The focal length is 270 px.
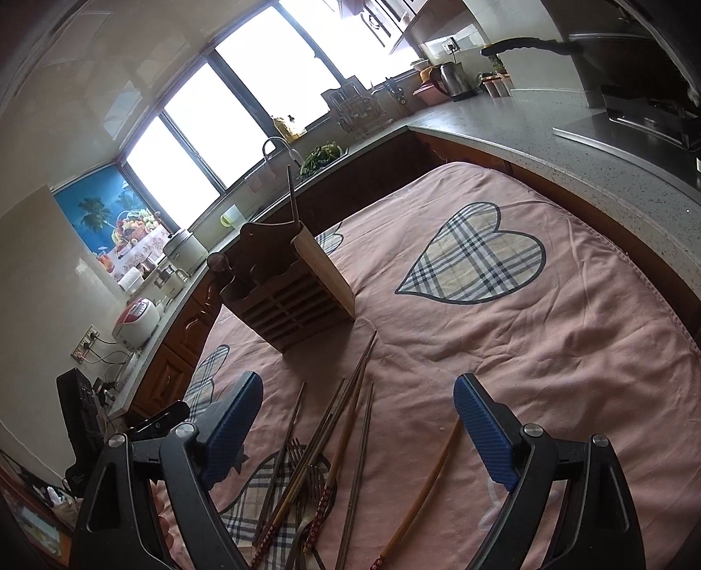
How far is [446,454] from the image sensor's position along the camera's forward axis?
0.177 m

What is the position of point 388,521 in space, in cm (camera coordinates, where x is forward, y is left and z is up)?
(16.1, -2.6, -17.7)

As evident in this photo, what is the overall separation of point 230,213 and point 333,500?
76.76 inches

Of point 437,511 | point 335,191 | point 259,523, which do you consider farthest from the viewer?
point 335,191

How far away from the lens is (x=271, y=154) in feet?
5.561

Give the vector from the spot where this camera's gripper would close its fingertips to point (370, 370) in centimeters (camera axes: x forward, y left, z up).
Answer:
(16.2, -1.5, -4.0)

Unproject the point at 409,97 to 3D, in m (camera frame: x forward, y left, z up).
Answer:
(1.335, -0.338, 1.293)

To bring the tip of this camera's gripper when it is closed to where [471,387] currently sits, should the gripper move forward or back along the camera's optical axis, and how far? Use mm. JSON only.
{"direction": "back", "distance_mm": 27}

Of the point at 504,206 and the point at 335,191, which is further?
the point at 335,191

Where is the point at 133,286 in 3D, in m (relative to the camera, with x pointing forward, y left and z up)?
(1.439, 1.586, 0.097)

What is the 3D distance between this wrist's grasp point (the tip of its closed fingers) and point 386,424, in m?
0.129

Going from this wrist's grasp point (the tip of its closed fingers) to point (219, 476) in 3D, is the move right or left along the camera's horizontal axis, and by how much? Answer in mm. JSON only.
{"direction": "left", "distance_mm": 47}

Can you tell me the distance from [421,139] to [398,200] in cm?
71.1

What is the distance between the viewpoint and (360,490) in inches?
7.65

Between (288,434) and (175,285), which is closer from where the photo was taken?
(288,434)

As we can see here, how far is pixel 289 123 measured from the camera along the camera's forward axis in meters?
1.590

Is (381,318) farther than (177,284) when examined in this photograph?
No

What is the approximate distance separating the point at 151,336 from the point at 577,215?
1.697 metres

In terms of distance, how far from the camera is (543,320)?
20.1 cm

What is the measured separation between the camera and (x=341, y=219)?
57.07 inches

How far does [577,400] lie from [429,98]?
1.778 meters

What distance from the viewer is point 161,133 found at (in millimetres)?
1585

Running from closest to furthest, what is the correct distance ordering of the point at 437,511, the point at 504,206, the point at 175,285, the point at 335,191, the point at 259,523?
1. the point at 437,511
2. the point at 259,523
3. the point at 504,206
4. the point at 335,191
5. the point at 175,285

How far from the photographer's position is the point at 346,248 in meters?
0.549

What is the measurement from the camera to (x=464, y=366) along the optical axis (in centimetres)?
22.5

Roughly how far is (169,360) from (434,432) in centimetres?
129.0

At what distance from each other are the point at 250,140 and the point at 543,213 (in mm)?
2198
